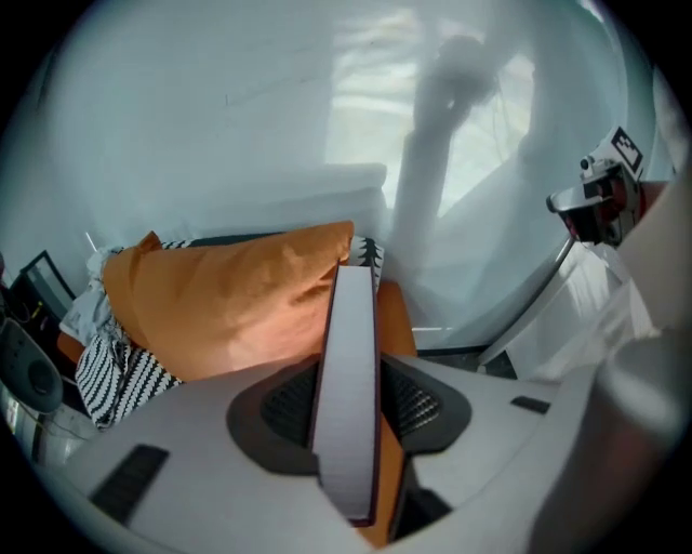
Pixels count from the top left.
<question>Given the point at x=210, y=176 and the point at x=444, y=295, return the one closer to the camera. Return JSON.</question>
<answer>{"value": "point at x=210, y=176"}</answer>
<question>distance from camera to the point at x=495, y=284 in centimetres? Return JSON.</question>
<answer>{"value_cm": 40.7}</answer>
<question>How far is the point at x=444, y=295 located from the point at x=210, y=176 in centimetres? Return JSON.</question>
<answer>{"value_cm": 68.5}</answer>
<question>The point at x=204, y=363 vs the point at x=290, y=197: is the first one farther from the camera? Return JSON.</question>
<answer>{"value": false}</answer>
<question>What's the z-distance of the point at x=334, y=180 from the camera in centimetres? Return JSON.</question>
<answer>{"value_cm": 27.5}</answer>
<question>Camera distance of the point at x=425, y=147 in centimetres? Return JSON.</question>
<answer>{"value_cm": 22.4}</answer>
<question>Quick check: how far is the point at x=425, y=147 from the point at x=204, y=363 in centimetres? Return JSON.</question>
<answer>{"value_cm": 50.4}</answer>
